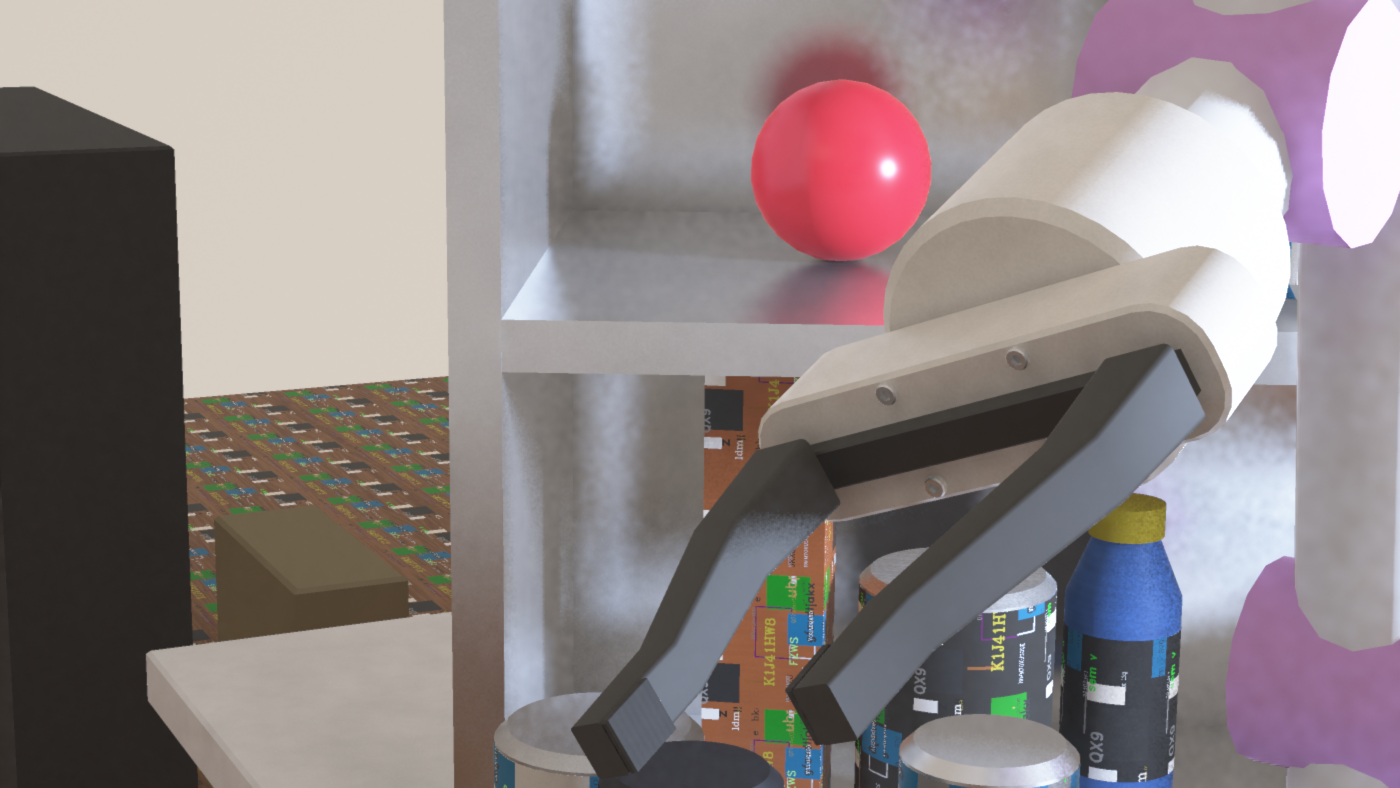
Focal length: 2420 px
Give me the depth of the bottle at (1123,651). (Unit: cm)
94.6 cm
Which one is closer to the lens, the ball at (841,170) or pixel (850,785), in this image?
The ball at (841,170)
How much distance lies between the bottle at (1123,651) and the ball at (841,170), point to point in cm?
23.0 cm
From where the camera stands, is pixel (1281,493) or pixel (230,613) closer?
Pixel (1281,493)
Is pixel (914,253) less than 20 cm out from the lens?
Nope
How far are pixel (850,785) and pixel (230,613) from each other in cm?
145.5 cm
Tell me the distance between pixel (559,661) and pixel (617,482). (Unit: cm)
9.1 cm
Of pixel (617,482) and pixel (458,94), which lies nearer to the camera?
Pixel (458,94)
